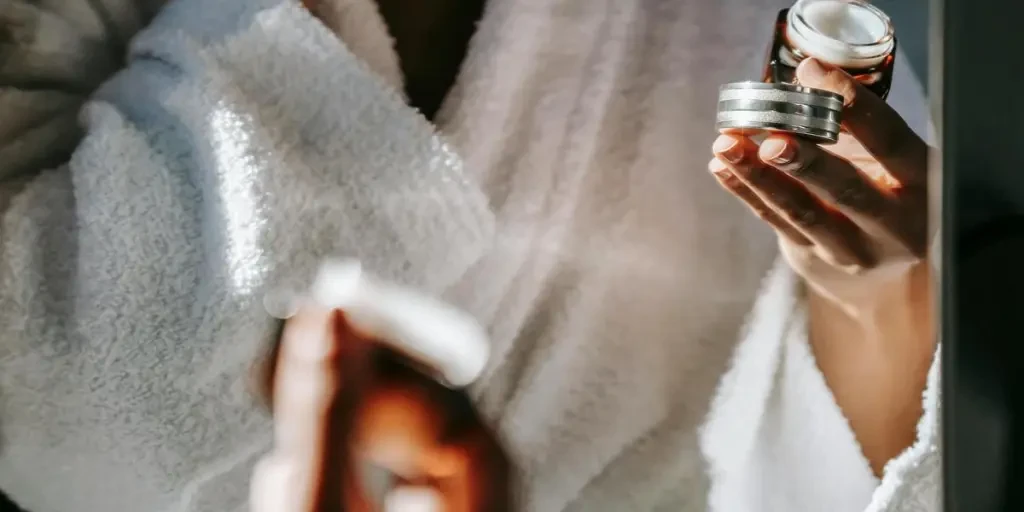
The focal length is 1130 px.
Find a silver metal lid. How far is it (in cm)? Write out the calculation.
Position in the image: (780, 110)
Edges: (718, 102), (841, 118)
Span in pixels = √((841 − 718)² + (118 − 102)²) = 124 px
Actual span ≈ 5.5 cm
Distance = focal length × actual span ÷ span in pixels = 1130 × 5.5 ÷ 124 = 50.1 cm
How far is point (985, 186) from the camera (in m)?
0.453
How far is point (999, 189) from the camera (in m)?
0.454
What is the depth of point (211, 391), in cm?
58.1
